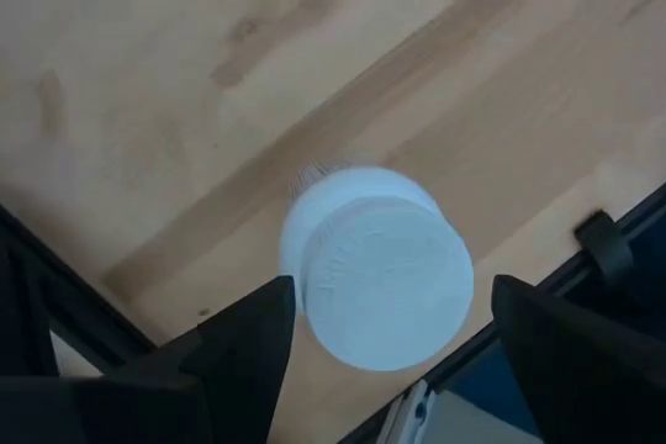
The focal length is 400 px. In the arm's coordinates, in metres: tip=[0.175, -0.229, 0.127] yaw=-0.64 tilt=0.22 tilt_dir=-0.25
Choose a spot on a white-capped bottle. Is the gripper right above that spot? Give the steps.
White-capped bottle: pixel (380, 284)
Going straight down, the gripper lands at: (394, 293)
Offset right in the image ~ -0.004 m
Offset up in the image ~ 0.002 m
Image right, in the arm's axes = (cos(yaw), sin(yaw)) = (cos(-0.64), sin(-0.64)) = (0.802, -0.597)
Image up, in the arm's axes = (-sin(yaw), cos(yaw)) = (0.597, 0.802)
Move = offset right * image right + offset up * image up = -0.004 * (0.802, -0.597) + 0.002 * (0.597, 0.802) = (-0.002, 0.004) m
Target = tip + move = (0.175, -0.229) + (-0.002, 0.004) = (0.173, -0.225) m
Distance to move = sqrt((-0.002)**2 + 0.004**2) = 0.004 m
Lined up (within 0.02 m)? 0.004 < 0.02, so yes
